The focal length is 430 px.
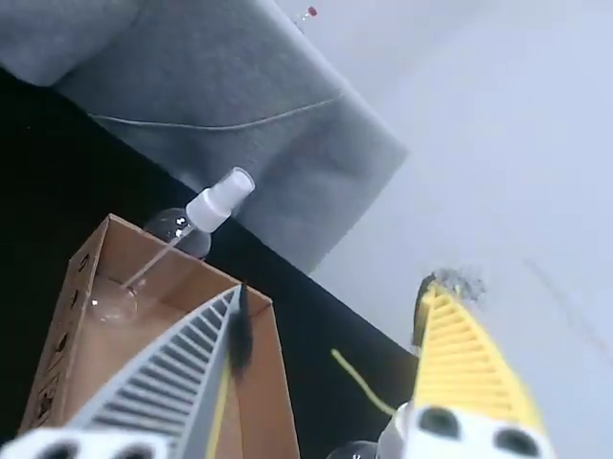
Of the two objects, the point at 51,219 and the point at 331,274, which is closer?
the point at 51,219

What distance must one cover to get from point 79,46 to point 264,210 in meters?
0.268

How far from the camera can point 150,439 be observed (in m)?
0.075

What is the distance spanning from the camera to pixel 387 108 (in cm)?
100.0

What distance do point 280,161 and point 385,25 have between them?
28.32 inches

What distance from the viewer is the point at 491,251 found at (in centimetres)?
78.2

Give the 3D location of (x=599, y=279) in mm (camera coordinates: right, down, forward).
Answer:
(470, 86, 678)

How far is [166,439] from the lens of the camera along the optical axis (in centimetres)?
7.8

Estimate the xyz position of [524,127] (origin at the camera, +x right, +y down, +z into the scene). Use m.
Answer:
(0.410, -0.176, 0.789)

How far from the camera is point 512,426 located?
75 mm

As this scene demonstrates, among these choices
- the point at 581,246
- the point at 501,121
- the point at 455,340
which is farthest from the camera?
the point at 501,121

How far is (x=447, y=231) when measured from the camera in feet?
2.758

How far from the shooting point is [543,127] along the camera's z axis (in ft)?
2.511

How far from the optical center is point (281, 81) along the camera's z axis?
15.89 inches

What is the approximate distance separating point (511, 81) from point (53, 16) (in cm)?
78.2

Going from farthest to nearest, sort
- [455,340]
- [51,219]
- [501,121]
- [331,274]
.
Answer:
[331,274] → [501,121] → [51,219] → [455,340]

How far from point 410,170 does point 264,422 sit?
0.687 meters

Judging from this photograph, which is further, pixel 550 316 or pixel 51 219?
pixel 550 316

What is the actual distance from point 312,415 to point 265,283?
0.500ft

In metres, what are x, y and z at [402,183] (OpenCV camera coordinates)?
(0.220, -0.087, 0.906)

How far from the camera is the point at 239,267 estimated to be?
0.483 meters

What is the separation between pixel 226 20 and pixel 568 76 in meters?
0.675

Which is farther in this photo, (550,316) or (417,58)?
(417,58)
